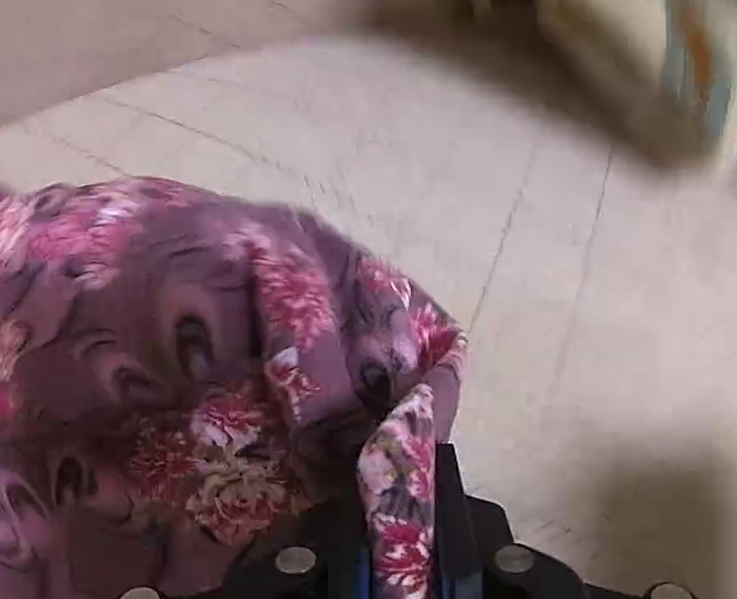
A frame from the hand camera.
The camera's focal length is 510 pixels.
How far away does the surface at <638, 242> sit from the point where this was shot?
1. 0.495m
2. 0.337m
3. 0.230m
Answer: 3
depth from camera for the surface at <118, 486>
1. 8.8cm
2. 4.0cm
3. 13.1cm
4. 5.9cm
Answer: 3
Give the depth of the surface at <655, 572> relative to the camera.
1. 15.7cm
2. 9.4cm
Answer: 1
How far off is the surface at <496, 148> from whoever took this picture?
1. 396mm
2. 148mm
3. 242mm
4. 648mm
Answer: 3
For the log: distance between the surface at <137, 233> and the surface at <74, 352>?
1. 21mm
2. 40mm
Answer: 2
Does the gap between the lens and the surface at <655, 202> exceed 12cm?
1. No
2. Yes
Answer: 2
